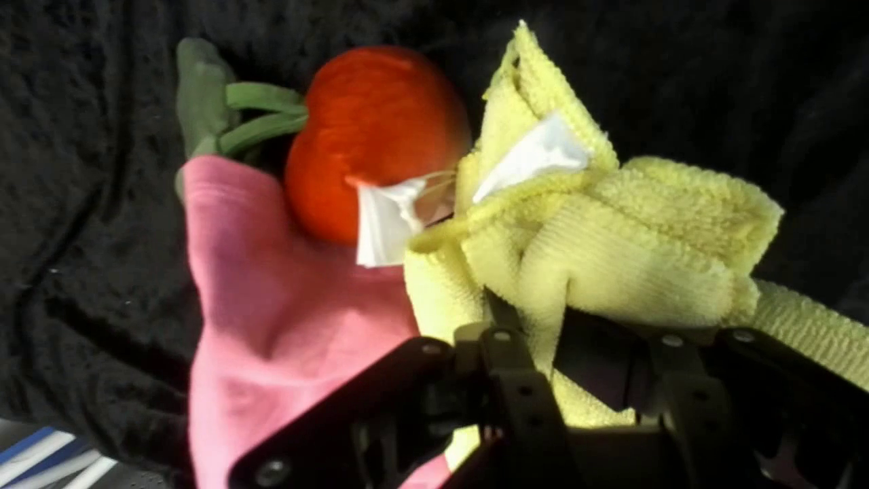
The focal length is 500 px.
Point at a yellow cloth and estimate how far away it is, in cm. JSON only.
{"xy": [632, 242], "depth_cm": 12.5}
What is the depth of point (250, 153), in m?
0.206
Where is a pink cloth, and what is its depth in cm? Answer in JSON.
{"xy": [306, 314], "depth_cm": 17.2}
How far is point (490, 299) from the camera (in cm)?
15.2
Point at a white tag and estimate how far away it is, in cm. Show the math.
Pixel: (390, 225)
Opposite edges: (391, 265), (392, 186)
Size in the image = √((392 - 391)² + (265 - 186)²) = 79 px
Actual size ≈ 2.6 cm
Distance = focal length × actual size / size in the image = 500 × 2.6 / 79 = 16.5 cm
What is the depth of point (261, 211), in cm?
18.2
